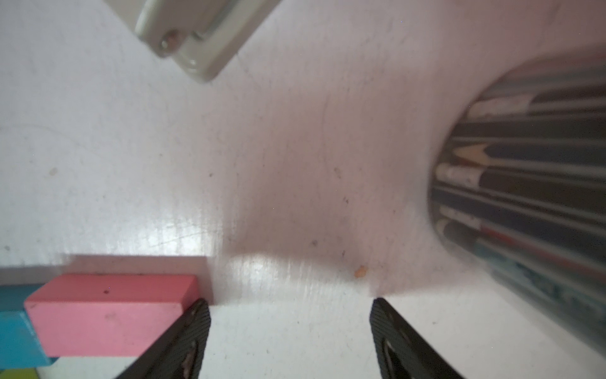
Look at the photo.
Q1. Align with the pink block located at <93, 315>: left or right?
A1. left

